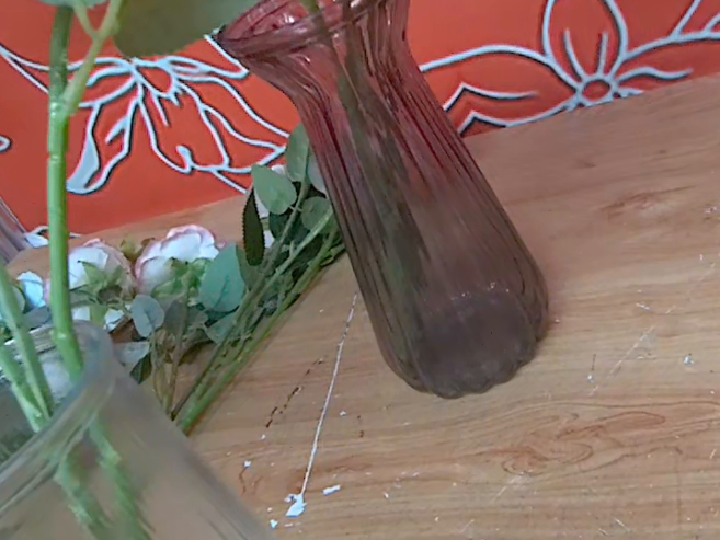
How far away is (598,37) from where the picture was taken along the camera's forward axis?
59.4 centimetres

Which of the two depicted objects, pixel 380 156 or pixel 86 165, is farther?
pixel 86 165

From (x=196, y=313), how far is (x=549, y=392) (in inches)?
12.41

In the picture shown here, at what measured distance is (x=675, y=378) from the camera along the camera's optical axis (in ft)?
1.16

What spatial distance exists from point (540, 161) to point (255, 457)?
298 millimetres

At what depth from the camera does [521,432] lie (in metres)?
0.38

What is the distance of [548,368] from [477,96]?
1.092ft

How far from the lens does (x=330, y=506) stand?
1.336ft

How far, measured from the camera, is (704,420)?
33.0 centimetres

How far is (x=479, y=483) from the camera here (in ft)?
1.21

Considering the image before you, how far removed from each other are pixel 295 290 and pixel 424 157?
243 millimetres

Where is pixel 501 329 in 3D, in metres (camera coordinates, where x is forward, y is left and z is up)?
(0.399, -0.080, -0.030)

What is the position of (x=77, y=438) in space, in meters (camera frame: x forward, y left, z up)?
(0.183, 0.062, -0.035)

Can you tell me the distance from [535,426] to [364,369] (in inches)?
5.39

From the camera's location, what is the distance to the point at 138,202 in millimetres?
894

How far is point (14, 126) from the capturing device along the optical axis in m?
0.89

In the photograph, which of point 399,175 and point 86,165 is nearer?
point 399,175

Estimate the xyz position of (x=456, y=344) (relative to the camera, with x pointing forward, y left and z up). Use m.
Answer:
(0.401, -0.055, -0.037)

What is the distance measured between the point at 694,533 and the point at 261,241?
1.295 feet

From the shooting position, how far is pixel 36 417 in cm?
21.1
